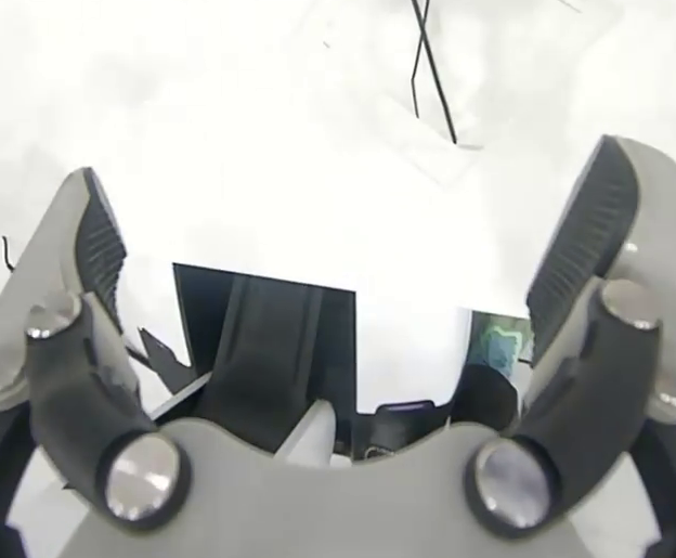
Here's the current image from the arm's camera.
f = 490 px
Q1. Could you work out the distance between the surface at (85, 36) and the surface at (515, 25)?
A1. approximately 23.8 centimetres

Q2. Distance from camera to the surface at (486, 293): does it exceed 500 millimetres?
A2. no

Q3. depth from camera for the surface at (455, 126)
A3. approximately 22.5 centimetres

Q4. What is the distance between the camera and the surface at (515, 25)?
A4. approximately 18.9 centimetres

